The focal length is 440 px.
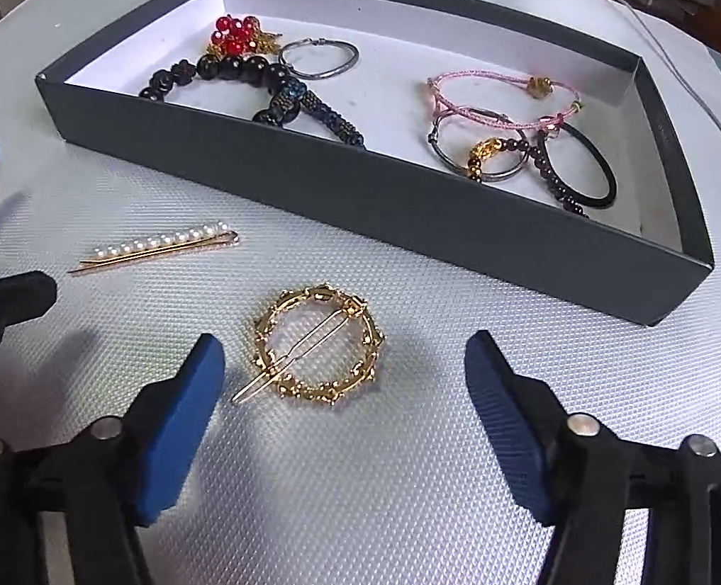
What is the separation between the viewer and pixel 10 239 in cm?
14.6

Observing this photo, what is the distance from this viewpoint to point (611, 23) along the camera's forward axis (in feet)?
1.058

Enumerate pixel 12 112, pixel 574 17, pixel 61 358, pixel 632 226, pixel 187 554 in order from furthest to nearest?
pixel 574 17 → pixel 12 112 → pixel 632 226 → pixel 61 358 → pixel 187 554

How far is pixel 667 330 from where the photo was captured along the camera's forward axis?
0.145 meters

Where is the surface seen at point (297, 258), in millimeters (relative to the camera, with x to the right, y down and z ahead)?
(-22, -12, 153)

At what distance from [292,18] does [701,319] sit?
300 mm

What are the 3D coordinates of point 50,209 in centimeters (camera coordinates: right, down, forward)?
(-13.8, -3.3, 15.6)

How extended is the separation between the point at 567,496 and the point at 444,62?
240mm

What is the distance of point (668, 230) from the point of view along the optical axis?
145 mm

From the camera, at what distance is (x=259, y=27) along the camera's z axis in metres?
0.224

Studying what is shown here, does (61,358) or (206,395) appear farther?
(61,358)

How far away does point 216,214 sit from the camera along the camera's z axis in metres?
0.160

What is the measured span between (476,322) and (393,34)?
20.0 cm

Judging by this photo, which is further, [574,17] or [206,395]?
[574,17]

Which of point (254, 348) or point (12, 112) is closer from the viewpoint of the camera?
point (254, 348)

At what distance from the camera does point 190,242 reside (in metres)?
0.150

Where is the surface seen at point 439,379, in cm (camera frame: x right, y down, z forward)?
(2.4, 2.7, 13.2)

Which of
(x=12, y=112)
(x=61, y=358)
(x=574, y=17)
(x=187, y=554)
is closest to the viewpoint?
(x=187, y=554)

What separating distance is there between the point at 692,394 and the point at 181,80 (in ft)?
0.922

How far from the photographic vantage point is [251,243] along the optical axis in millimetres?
155

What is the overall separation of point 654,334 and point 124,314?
0.646ft

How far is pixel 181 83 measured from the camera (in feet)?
0.654

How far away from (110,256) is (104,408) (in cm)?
5.9
